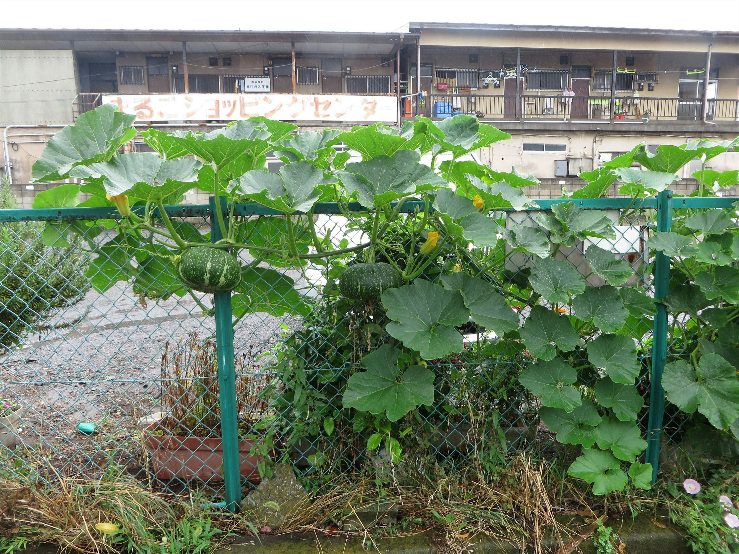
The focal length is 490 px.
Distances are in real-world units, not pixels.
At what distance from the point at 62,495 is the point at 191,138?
129 cm

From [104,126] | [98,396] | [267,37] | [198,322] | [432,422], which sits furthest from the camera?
[267,37]

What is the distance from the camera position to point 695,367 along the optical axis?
1.84 m

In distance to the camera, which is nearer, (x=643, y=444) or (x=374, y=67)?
(x=643, y=444)

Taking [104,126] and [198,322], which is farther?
[198,322]

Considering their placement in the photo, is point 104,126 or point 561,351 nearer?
point 104,126

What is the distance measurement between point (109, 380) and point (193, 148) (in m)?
0.88

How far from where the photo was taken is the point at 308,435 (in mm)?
1910

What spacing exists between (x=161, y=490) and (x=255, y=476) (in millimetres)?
350

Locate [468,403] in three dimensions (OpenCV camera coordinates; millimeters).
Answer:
(368, 471, 1815)

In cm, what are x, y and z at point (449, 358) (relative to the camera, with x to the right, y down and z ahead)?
(33, 34, 201)

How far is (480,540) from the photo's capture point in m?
1.72

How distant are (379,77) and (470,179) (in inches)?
597

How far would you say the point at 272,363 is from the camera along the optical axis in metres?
2.01

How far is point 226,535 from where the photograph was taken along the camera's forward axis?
5.69ft

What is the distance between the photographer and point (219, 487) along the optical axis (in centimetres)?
196

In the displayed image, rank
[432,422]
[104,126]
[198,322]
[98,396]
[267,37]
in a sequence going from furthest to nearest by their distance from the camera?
1. [267,37]
2. [198,322]
3. [98,396]
4. [432,422]
5. [104,126]

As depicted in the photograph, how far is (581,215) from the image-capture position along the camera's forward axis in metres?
1.80

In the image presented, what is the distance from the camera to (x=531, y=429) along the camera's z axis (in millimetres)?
2012

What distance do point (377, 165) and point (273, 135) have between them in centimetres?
45

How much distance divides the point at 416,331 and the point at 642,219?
4.11ft

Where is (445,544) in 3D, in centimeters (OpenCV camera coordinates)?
(26, 93, 170)

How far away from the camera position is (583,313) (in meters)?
1.78
